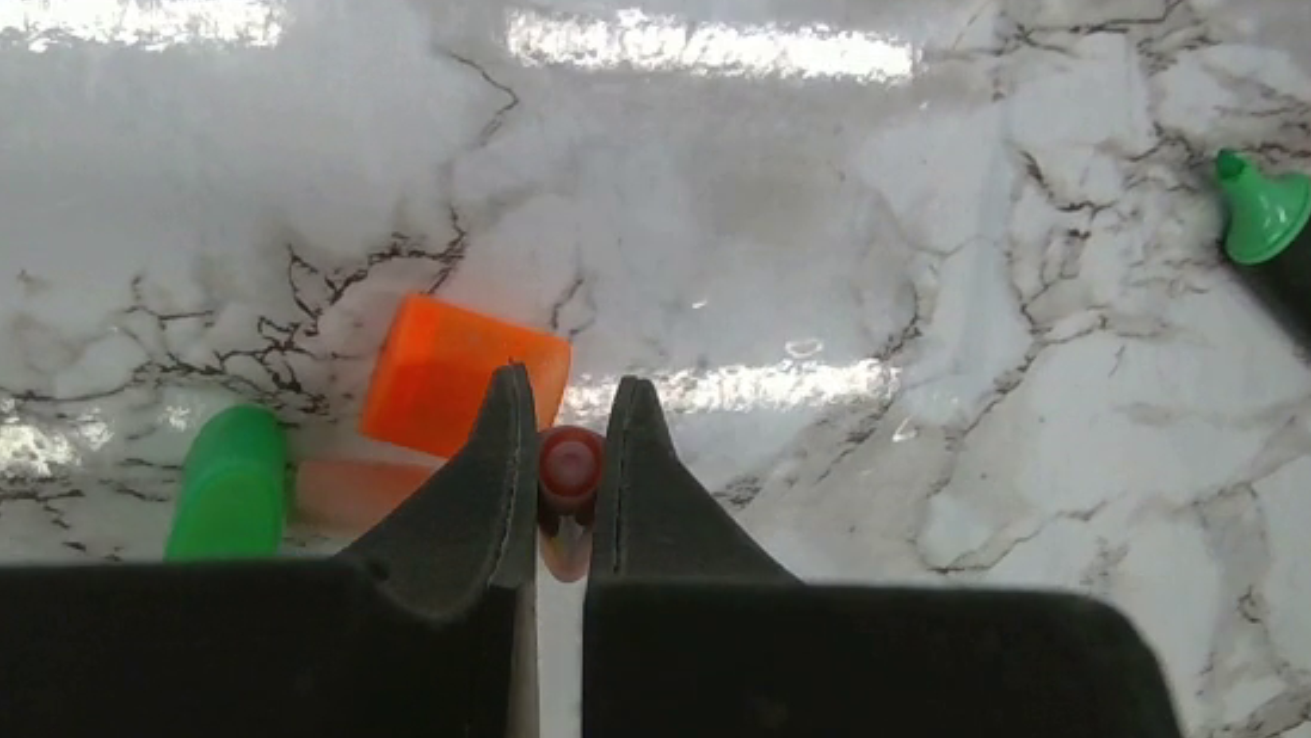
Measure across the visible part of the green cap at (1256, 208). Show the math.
Real size ≈ 2.1 cm
Edges: (1239, 261), (1267, 177)
Size in pixels = √((1267 − 1239)² + (261 − 177)²) = 89 px
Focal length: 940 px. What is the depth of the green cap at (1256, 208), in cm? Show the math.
Depth = focal length × real size ÷ size in pixels = 940 × 2.1 ÷ 89 = 22.2 cm
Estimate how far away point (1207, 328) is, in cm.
23.9
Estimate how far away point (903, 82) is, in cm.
19.6
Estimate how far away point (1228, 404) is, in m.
0.25
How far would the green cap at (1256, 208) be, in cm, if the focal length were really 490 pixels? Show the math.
Depth = focal length × real size ÷ size in pixels = 490 × 2.1 ÷ 89 = 11.6 cm
